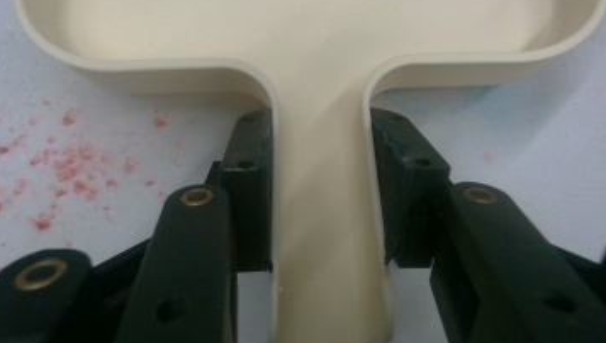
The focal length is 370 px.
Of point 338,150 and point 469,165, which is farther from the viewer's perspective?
point 469,165

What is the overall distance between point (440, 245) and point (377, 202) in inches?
0.83

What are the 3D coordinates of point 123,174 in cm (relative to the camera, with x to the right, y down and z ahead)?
(-6.1, 0.1, 12.4)

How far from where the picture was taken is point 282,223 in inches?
3.82

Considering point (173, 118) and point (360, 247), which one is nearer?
point (360, 247)

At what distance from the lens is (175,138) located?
0.126 metres

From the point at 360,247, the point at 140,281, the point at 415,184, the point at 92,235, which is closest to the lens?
the point at 140,281

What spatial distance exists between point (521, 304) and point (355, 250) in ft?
0.161

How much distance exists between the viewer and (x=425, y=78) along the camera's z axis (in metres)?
0.103

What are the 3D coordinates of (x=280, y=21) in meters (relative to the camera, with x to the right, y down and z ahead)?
(-0.007, -0.047, 0.115)

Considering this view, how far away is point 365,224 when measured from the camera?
96mm

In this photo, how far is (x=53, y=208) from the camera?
12.2 cm

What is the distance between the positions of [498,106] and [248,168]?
97mm

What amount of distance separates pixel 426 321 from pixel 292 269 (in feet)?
0.162

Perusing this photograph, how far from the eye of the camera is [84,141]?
126 mm

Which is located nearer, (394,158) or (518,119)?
(394,158)

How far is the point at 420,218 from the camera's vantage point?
7.6 centimetres

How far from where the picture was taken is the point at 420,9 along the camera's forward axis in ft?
0.379

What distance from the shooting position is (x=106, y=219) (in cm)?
12.2

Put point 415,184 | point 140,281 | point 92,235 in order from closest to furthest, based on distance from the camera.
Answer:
point 140,281 < point 415,184 < point 92,235

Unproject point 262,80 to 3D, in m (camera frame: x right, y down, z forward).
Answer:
(-0.011, -0.023, 0.095)

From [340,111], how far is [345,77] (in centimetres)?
1.1

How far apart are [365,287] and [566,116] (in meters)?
0.095
